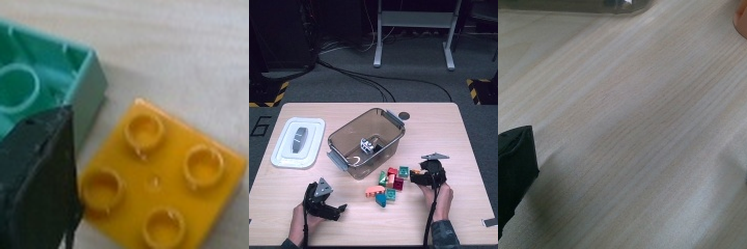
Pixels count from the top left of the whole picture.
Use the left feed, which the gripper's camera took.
Query: Looking at this photo, what's the depth of the turquoise brick at 20,84? (Unit: inches)
Result: The estimated depth of the turquoise brick at 20,84 from the camera is 5.0 inches.
Query: Work out how far the yellow brick at 162,186 is from the camera's viewpoint. (Unit: inches)
Result: The camera sees the yellow brick at 162,186 at a depth of 4.2 inches.
Query: depth from camera for the surface at 175,22
(Unit: inches)
Result: The estimated depth of the surface at 175,22 from the camera is 5.7 inches.
